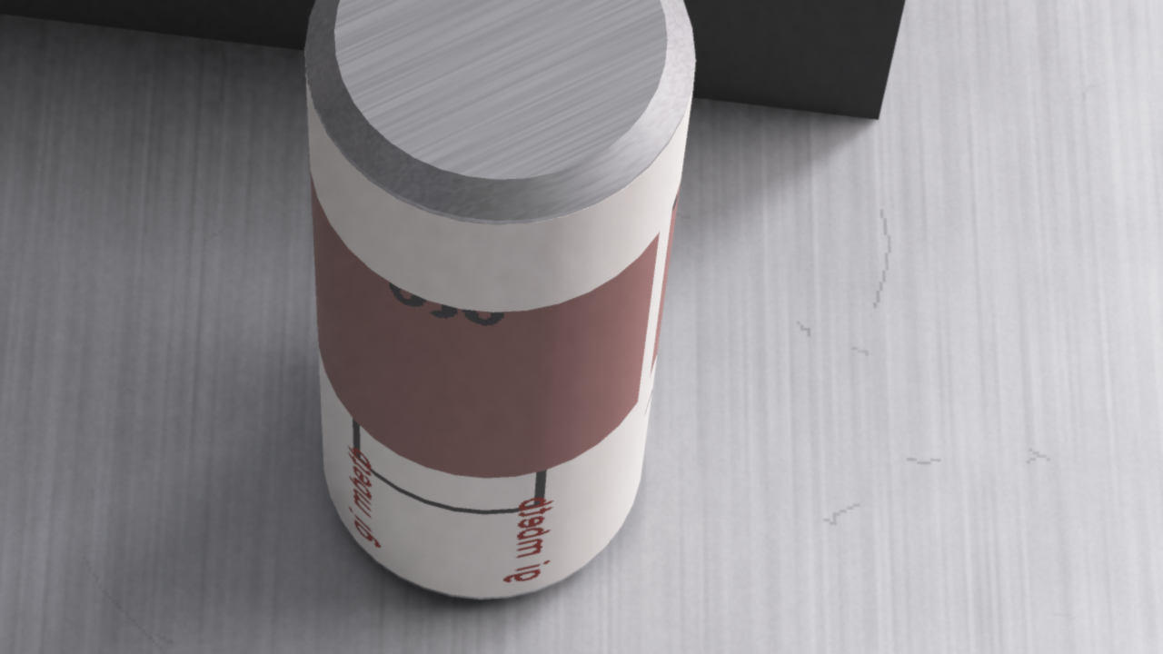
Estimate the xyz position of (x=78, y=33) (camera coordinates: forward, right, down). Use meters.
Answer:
(0.644, -0.089, -0.052)

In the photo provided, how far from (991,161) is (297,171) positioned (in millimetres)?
122

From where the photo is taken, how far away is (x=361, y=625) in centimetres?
59.3

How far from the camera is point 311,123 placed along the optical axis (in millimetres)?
497

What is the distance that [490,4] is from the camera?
49.1cm

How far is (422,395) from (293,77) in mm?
127

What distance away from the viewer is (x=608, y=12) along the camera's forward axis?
49.2cm

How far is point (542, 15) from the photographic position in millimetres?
491

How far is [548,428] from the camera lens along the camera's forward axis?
53.9cm

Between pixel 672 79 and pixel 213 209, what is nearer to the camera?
pixel 672 79

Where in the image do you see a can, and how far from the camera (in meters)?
[492,273], 0.493 meters

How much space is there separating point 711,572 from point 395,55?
0.145m

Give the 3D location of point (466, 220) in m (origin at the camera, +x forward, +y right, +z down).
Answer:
(0.481, -0.015, -0.014)

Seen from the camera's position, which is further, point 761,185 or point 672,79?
point 761,185

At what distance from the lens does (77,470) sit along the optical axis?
1.981ft

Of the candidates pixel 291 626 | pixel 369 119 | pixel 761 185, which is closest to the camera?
pixel 369 119

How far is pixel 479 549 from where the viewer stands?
0.574 meters
